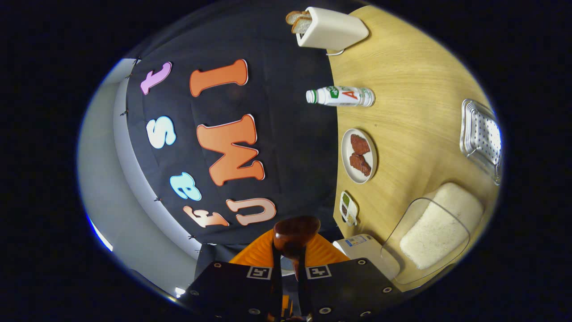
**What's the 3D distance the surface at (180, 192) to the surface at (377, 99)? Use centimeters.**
115.7 centimeters.

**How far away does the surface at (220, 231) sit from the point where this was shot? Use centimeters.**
99.3 centimeters.

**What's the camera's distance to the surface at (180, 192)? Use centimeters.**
75.9 centimeters.

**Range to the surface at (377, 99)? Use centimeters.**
30.4 centimeters.

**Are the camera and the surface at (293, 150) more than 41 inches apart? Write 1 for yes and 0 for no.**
0

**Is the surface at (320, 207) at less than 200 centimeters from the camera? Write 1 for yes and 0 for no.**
1

